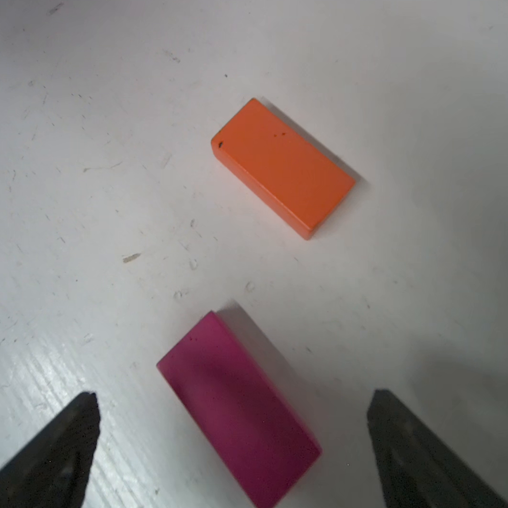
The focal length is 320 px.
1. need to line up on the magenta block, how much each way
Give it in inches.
0.0 to the right, 0.9 down
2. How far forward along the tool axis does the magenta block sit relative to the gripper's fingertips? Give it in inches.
0.6
